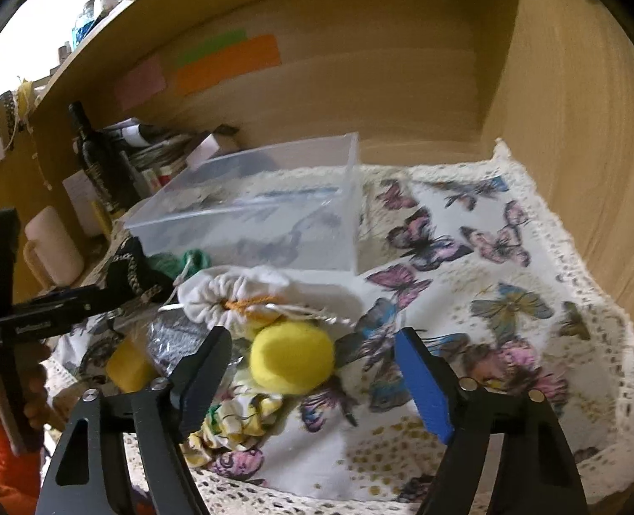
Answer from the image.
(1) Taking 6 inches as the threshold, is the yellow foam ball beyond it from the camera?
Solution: no
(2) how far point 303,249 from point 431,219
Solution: roughly 5.3 inches
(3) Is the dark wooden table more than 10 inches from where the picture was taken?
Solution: The camera can't see the dark wooden table from here.
